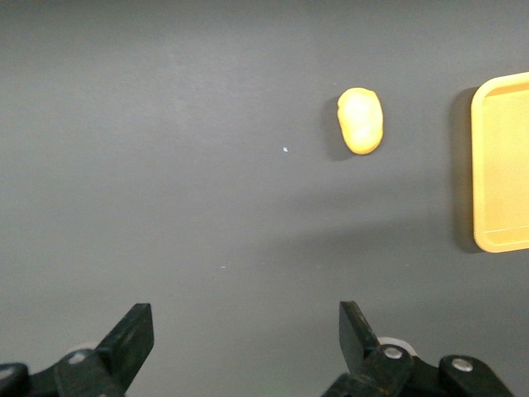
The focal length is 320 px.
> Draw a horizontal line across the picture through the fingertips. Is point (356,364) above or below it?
In the picture, point (356,364) is below the fingertips.
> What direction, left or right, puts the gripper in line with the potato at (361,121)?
I'm going with right.
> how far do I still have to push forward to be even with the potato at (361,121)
The potato at (361,121) is 0.289 m ahead.
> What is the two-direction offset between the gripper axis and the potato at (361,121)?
You'd move 0.139 m to the right and 0.148 m up.
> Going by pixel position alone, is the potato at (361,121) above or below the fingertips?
In the photo, the potato at (361,121) is above the fingertips.
